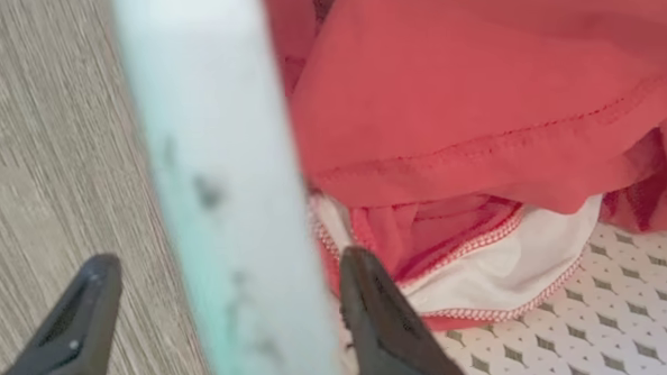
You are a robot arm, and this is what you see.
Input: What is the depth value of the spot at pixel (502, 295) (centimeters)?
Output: 19.9 centimeters
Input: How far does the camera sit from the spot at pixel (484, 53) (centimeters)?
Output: 14.7 centimeters
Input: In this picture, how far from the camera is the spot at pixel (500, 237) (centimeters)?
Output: 19.1 centimeters
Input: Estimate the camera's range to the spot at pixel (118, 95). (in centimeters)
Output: 19.1 centimeters
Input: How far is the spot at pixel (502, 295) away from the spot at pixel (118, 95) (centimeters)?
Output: 15.3 centimeters
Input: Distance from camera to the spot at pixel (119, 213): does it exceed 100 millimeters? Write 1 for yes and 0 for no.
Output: 1
